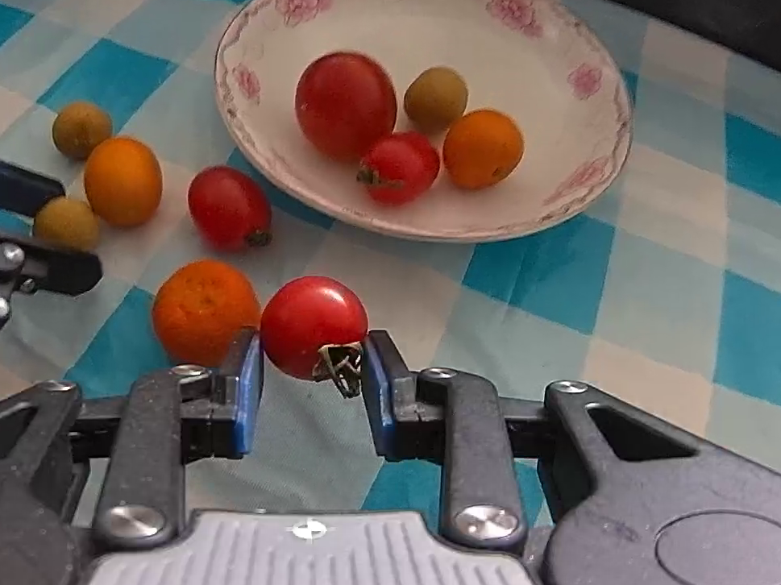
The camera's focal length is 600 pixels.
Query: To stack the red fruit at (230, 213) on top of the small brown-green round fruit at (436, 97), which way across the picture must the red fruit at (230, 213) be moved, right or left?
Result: Right
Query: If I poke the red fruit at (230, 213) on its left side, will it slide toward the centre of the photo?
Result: Yes
